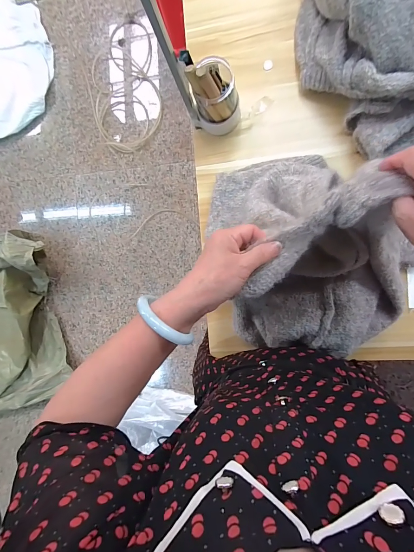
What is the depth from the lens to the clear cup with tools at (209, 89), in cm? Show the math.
Edge pixels: (187, 51), (211, 135)
Real size across the view ≈ 15.2 cm
Size in pixels = sqrt((211 - 187)^2 + (135 - 51)^2) = 87 px
Focal length ≈ 280 px
Distance from the camera = focal length * real size / size in pixels = 280 * 15.2 / 87 = 48.9 cm
